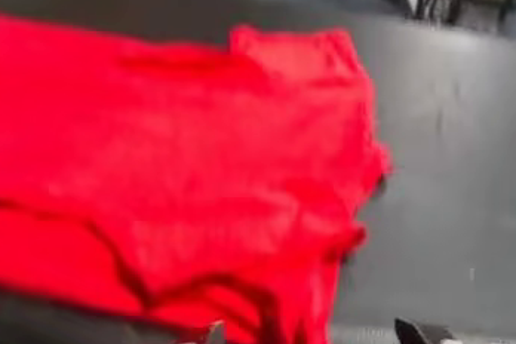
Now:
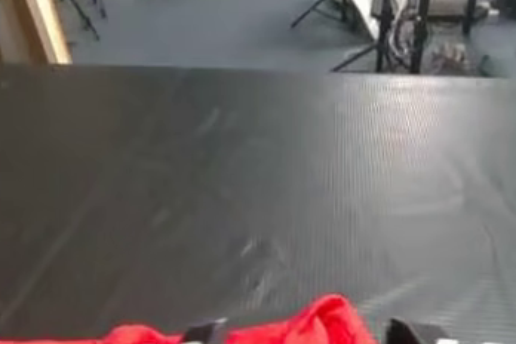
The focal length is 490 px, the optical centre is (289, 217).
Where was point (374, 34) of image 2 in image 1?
[412, 6]
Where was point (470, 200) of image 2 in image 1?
[437, 93]
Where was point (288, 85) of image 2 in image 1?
[337, 17]
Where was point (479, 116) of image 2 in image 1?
[459, 53]
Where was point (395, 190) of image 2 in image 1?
[394, 82]
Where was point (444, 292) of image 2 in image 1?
[409, 126]
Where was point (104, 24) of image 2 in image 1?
out of view
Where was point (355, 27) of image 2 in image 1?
out of view
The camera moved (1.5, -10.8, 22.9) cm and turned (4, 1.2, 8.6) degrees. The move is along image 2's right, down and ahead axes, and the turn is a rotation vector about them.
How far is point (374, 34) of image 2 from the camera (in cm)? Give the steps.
Same point in image 1: (412, 6)
Lens distortion: small
Without the rotation = (412, 6) rotated by (-4, -1.2, -8.6) degrees = (369, 32)
Parallax in x = 369 - 374 = -5 px, too small to triangulate
Depth ≈ 283.0 cm
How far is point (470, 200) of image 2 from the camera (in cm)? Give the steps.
Same point in image 1: (437, 93)
Lens distortion: small
Without the rotation = (437, 93) rotated by (-4, -1.2, -8.6) degrees = (406, 110)
Parallax in y = 110 - 200 = -90 px
Pixels from centre = 110 - 217 = -107 px
Depth = (focal length * move down - pixels from centre * move ahead) / parallax = (490 * (-10.8) - (-107) * 22.9) / (-90) = (-5292 - (-2450.3)) / (-90) = -2841.7 / (-90) = 31.6 cm
